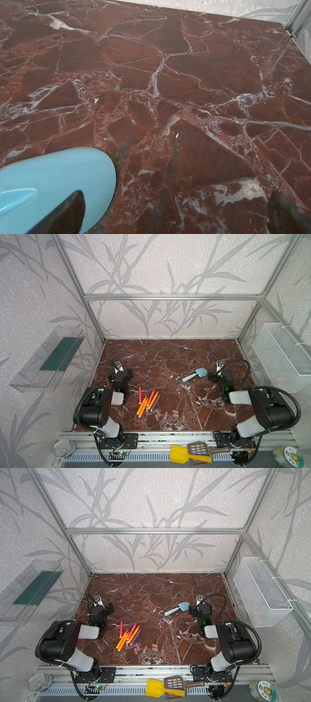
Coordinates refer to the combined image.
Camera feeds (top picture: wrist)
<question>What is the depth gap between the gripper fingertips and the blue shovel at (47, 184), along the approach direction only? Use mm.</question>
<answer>It's 35 mm.</answer>
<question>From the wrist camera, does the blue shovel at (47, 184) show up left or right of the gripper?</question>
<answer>Left, I think.</answer>
